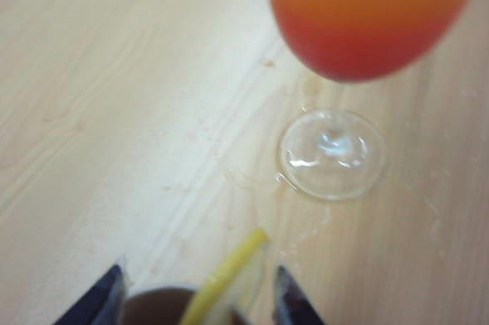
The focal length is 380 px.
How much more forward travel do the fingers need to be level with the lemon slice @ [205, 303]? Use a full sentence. The axial distance from the jaws to the lemon slice @ [205, 303] is 0.012 meters.
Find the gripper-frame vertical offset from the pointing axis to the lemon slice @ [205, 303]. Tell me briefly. It's 0.025 meters down in the gripper's frame.
